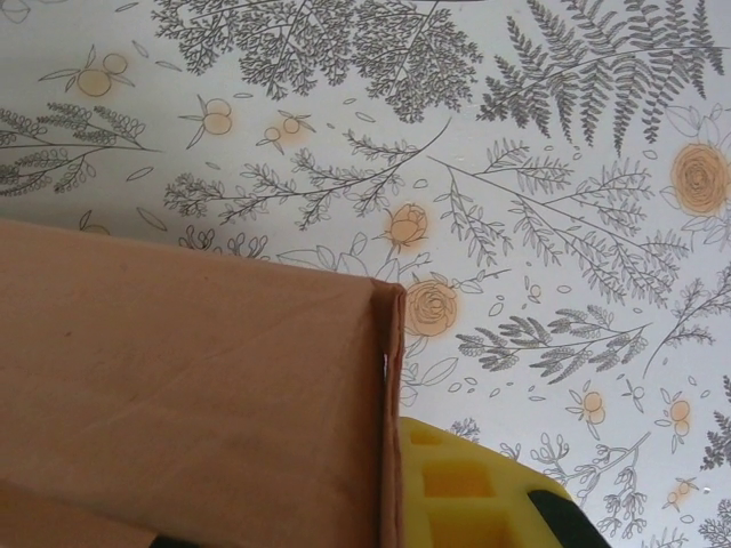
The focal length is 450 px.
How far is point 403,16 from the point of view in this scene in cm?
20.4

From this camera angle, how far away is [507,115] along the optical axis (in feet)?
0.71

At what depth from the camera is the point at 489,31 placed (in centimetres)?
21.5

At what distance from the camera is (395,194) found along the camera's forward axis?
8.03 inches

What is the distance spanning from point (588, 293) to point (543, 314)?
0.095 ft

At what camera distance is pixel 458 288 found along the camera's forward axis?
212 millimetres

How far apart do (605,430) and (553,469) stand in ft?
0.12

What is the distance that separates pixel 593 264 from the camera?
0.23m

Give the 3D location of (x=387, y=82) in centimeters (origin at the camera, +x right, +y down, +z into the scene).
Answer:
(0.9, -8.7, 20.3)

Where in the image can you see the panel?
(184, 378)

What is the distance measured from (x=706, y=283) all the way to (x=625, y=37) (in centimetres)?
14.3

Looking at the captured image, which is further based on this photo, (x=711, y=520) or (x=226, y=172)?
(x=711, y=520)

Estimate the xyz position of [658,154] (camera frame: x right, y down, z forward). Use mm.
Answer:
(158, -65, 240)

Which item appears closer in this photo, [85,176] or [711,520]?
[85,176]

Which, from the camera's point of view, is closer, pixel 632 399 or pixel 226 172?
pixel 226 172

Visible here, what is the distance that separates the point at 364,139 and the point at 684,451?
0.798ft

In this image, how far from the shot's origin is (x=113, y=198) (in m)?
0.17

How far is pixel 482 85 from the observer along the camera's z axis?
0.702 ft
